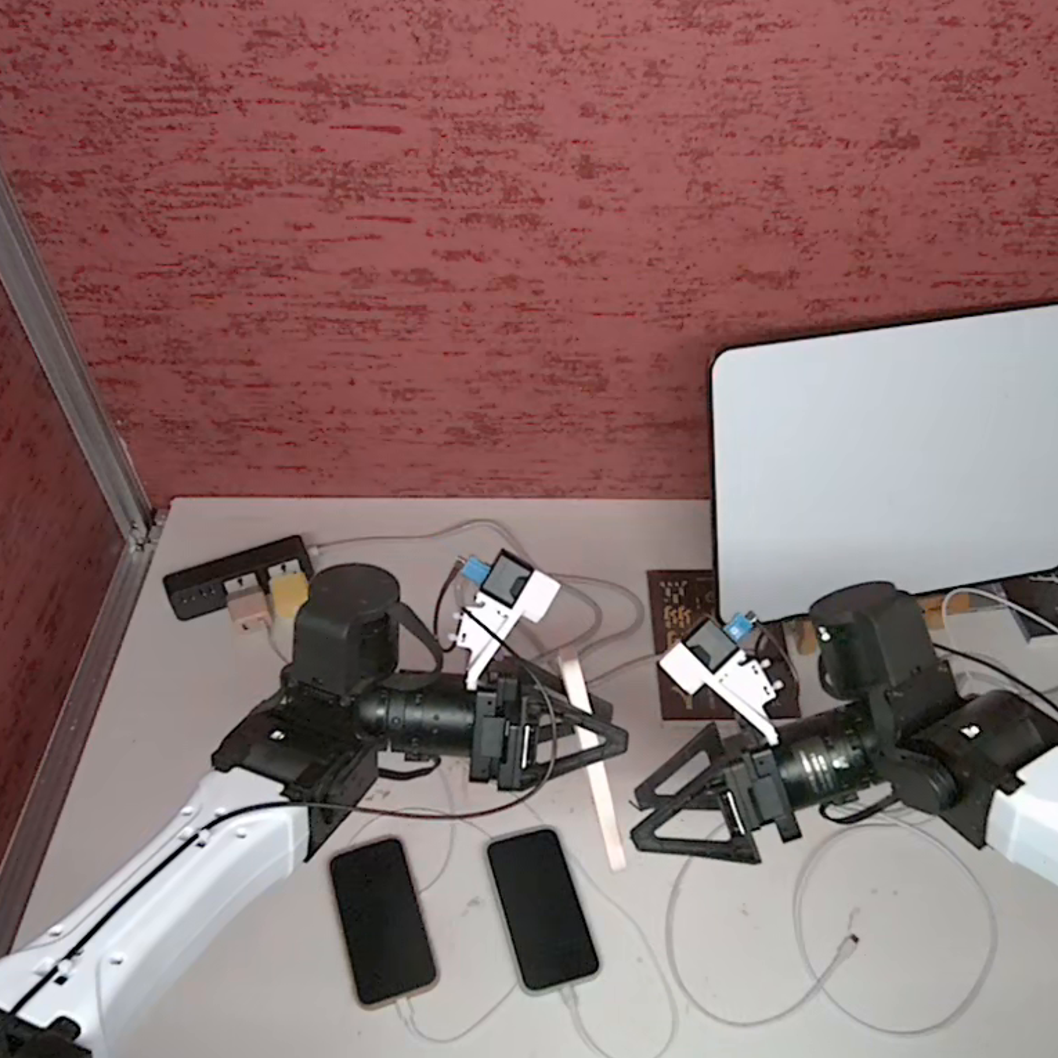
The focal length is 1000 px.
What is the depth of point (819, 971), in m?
0.884
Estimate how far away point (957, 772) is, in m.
0.564
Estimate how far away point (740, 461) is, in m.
0.972
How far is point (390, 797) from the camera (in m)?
0.995
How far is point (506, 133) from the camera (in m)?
0.903
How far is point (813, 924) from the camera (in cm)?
91.6
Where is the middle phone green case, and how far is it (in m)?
(540, 896), 0.915 m
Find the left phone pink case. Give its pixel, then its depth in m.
(375, 892), 0.928 m
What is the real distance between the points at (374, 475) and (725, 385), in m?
0.479
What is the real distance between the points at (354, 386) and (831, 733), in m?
0.712
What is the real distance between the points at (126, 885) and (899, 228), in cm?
88.3
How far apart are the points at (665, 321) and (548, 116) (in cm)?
24.8
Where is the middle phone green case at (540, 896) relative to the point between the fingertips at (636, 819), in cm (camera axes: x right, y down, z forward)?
-7.3, 12.0, 23.3
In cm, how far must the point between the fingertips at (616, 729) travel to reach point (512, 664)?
8.7
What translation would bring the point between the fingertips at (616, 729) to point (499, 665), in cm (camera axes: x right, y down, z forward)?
-8.1, -4.4, 0.7
